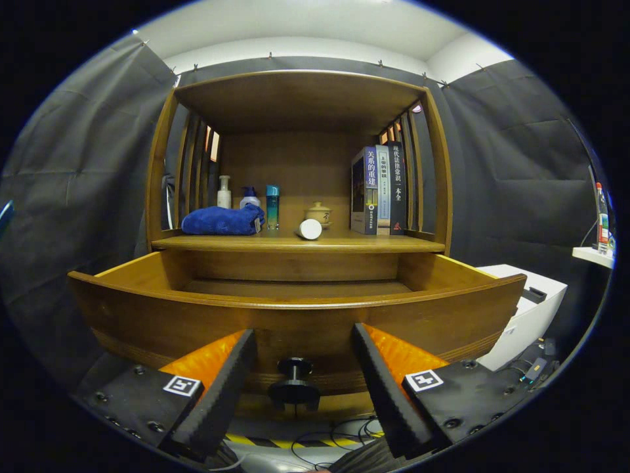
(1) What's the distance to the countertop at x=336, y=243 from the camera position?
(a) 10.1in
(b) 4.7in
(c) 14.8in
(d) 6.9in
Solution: c
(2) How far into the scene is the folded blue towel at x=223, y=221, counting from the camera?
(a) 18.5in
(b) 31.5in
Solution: a
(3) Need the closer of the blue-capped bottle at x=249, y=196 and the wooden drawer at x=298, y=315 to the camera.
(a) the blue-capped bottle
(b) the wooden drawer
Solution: b
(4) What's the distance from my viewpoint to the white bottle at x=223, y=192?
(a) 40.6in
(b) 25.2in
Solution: b
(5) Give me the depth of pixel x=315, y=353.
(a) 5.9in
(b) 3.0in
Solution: a
